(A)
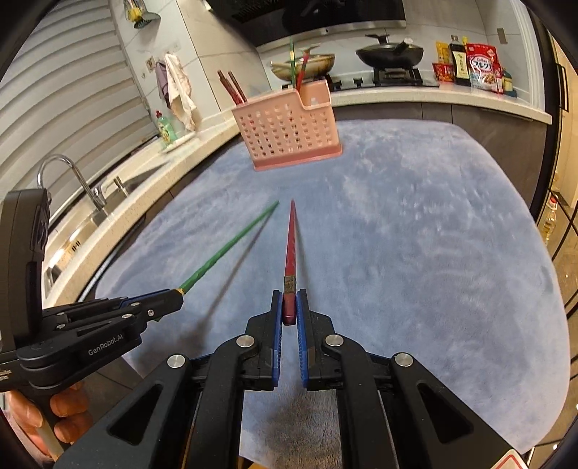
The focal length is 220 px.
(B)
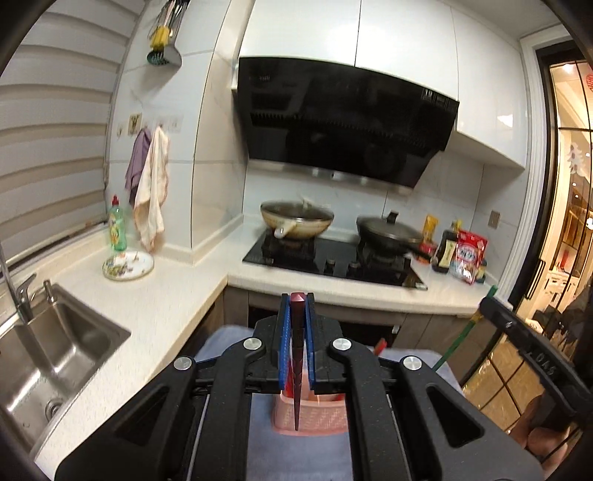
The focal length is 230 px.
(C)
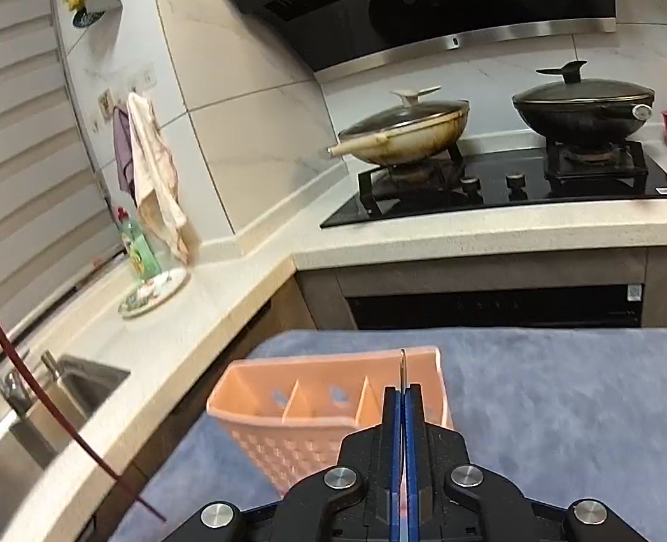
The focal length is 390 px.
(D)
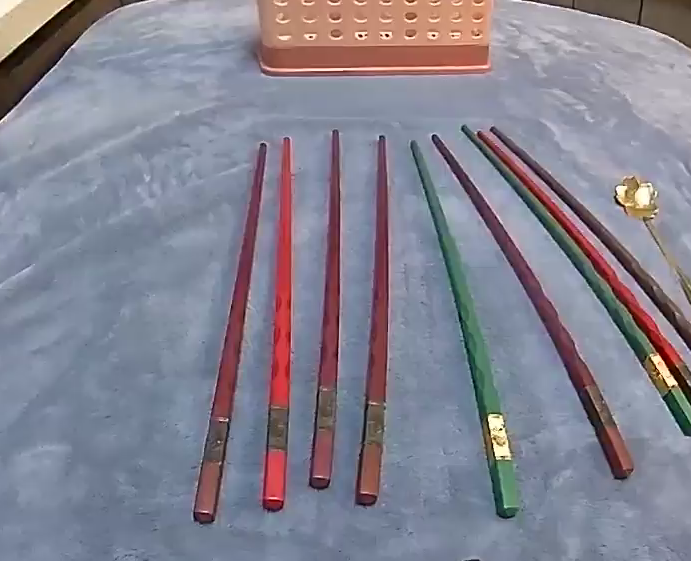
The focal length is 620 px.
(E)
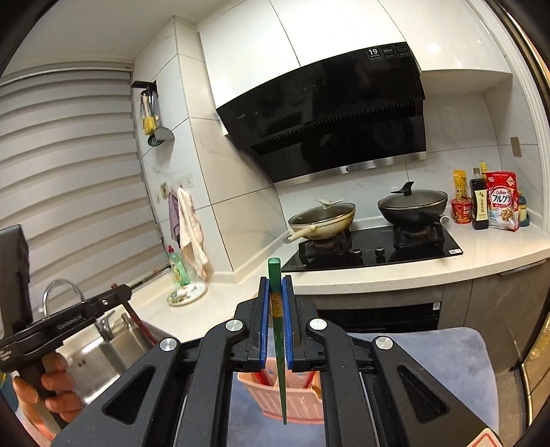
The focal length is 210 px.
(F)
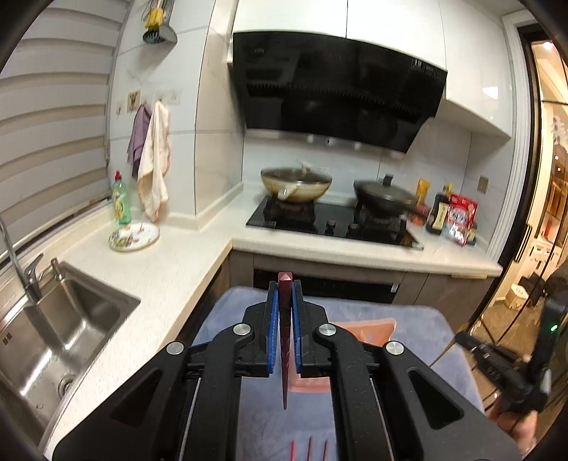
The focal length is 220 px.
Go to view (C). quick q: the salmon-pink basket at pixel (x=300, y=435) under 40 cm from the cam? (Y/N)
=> Y
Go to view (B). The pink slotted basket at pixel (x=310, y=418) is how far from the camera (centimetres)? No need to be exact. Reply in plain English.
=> The pink slotted basket at pixel (x=310, y=418) lies at roughly 29 cm from the camera.
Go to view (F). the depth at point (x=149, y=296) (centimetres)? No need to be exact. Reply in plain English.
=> Relative to the camera, point (x=149, y=296) sits at a depth of 43 cm.
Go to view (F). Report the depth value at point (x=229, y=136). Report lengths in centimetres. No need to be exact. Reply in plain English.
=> The depth of point (x=229, y=136) is 93 cm.
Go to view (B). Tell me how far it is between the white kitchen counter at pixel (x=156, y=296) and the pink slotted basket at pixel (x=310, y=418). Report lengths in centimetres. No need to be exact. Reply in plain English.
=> The direct distance between the white kitchen counter at pixel (x=156, y=296) and the pink slotted basket at pixel (x=310, y=418) works out to 51 cm.
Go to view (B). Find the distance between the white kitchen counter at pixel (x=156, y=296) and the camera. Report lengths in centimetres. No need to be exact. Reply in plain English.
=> The photo places the white kitchen counter at pixel (x=156, y=296) at a depth of 54 cm.
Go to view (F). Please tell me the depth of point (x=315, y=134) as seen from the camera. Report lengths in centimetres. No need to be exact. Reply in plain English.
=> Measured from the camera, point (x=315, y=134) is 104 cm away.
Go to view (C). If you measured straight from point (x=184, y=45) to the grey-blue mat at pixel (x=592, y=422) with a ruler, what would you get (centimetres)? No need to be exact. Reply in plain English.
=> The vector from point (x=184, y=45) to the grey-blue mat at pixel (x=592, y=422) has a length of 98 cm.
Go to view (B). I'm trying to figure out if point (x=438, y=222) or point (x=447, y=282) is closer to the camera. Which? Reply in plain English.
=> Between point (x=438, y=222) and point (x=447, y=282), the one more in the foreground is point (x=447, y=282).
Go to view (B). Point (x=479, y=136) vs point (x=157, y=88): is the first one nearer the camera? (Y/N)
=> N
